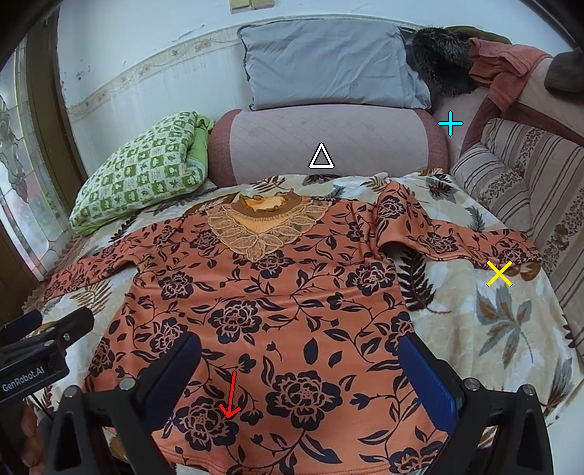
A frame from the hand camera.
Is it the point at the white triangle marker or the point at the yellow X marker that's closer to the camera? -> point at the yellow X marker
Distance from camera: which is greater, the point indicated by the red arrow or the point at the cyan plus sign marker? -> point at the cyan plus sign marker
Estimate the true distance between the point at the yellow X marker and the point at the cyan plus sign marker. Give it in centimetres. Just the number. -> 63.1
